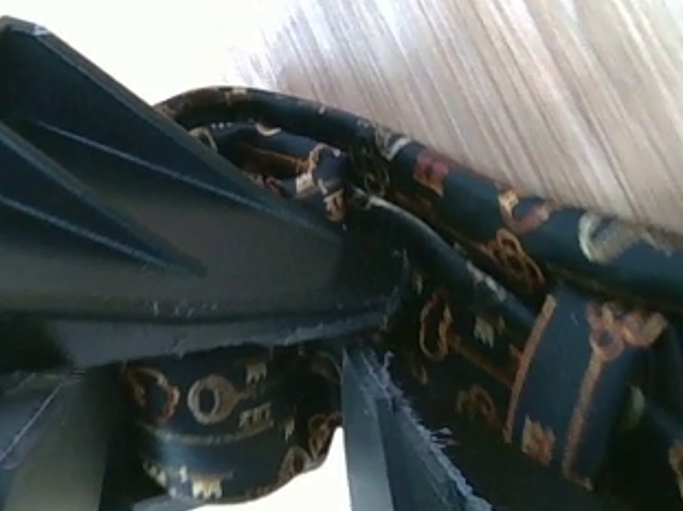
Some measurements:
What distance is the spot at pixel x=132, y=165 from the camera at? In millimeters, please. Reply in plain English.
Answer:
Estimated at 151 mm.
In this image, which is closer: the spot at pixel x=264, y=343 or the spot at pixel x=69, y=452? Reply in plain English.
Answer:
Pretty sure it's the spot at pixel x=69, y=452.
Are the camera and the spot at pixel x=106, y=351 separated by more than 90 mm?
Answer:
Yes
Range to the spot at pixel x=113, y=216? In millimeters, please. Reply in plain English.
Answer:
134 mm.
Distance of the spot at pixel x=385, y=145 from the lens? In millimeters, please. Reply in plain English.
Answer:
About 143 mm from the camera.
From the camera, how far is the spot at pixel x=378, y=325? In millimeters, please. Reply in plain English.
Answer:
Looks like 150 mm.
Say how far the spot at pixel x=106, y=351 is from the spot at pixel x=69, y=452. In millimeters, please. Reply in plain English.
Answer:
The distance is about 21 mm.
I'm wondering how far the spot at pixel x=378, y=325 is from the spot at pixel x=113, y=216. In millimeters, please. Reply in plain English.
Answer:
That's roughly 49 mm.
